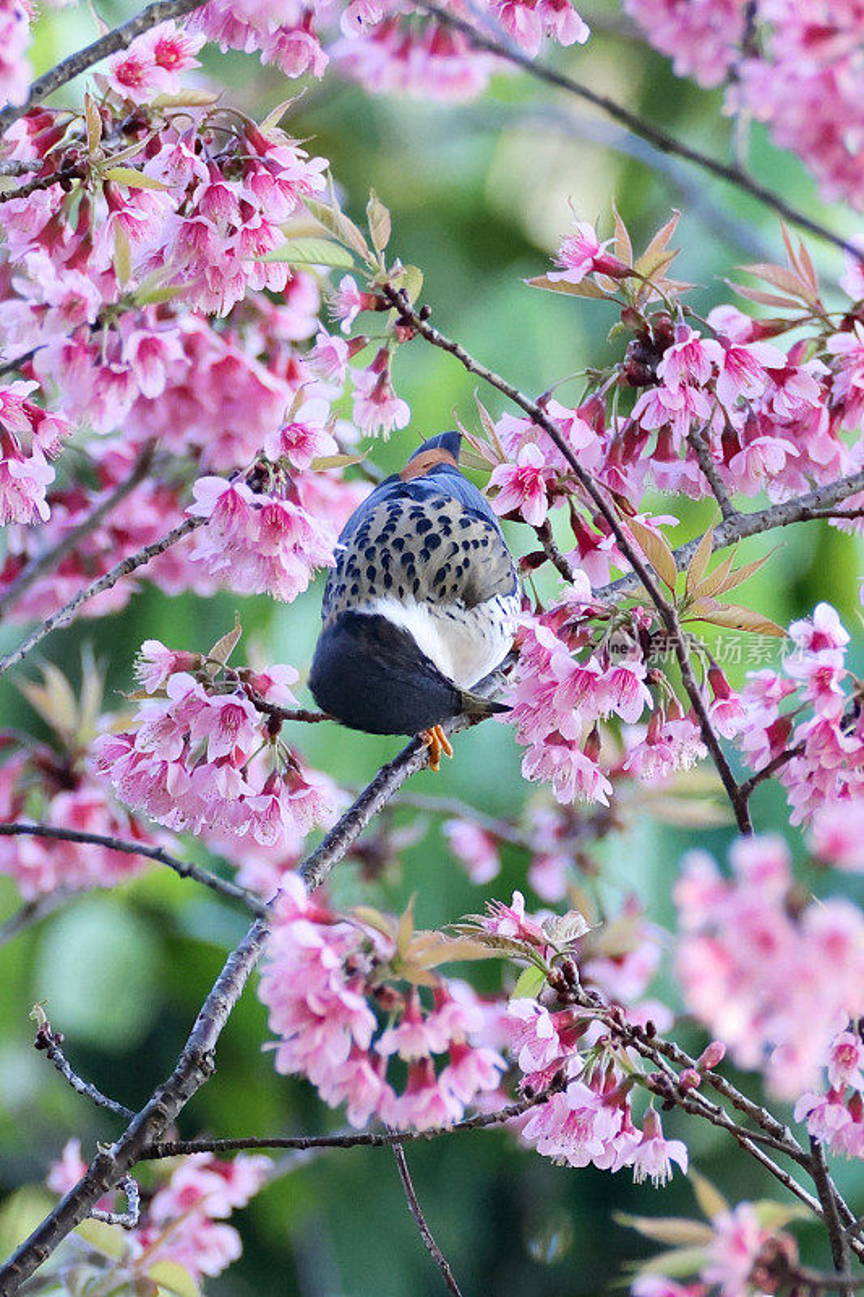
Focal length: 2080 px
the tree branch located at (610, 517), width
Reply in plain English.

Around 0.4 centimeters, I'd say.

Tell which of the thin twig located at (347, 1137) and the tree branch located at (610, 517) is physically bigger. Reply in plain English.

I think the tree branch.

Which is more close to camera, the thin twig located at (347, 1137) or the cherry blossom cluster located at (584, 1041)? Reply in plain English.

Should be the thin twig.

